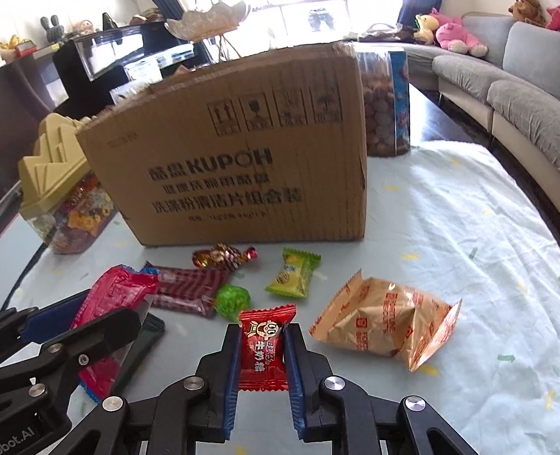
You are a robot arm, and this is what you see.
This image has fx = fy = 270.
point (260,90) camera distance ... 14cm
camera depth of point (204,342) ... 17cm
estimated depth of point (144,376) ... 16cm
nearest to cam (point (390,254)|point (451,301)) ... point (451,301)
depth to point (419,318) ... 12cm
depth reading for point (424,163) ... 29cm
